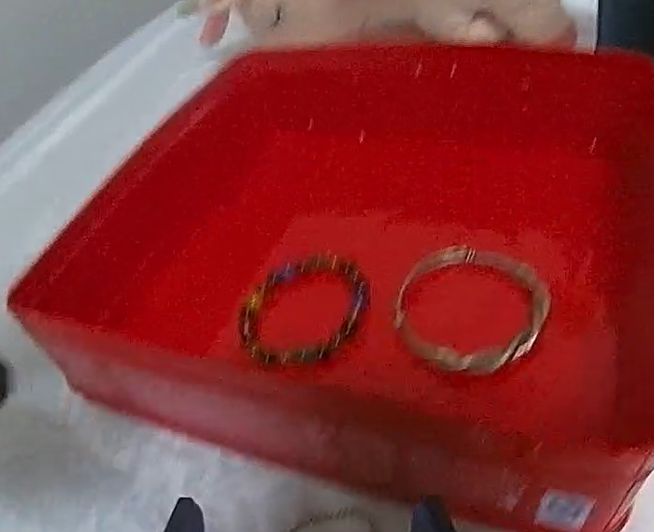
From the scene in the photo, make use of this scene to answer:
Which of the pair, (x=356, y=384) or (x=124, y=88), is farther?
(x=124, y=88)

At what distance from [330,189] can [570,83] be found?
15.0cm

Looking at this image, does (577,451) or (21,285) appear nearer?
(577,451)

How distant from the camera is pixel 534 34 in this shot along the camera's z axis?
412mm

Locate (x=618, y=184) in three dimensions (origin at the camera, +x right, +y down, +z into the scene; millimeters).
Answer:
(159, -50, 285)

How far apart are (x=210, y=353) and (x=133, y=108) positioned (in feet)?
1.100

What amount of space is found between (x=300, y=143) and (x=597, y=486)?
0.975 ft

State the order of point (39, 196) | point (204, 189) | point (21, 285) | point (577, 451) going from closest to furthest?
point (577, 451), point (21, 285), point (204, 189), point (39, 196)

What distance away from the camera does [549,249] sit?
0.858 feet

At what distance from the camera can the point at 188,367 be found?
0.570 ft

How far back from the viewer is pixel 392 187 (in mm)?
321

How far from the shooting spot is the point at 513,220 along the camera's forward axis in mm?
281

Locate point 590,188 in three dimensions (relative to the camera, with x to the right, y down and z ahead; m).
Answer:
(0.142, -0.046, 0.288)

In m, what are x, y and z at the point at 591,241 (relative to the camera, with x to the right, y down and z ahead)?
(0.128, -0.016, 0.259)

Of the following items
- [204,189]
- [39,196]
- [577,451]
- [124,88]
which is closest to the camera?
[577,451]

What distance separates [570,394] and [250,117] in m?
0.262

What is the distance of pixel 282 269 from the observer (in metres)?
0.283

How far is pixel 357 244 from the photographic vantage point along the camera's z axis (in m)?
0.292

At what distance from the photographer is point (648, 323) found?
0.187 m

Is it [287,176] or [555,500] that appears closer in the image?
[555,500]

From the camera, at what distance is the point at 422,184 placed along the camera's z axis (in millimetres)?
317

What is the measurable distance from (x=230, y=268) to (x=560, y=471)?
0.208m

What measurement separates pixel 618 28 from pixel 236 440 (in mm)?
337
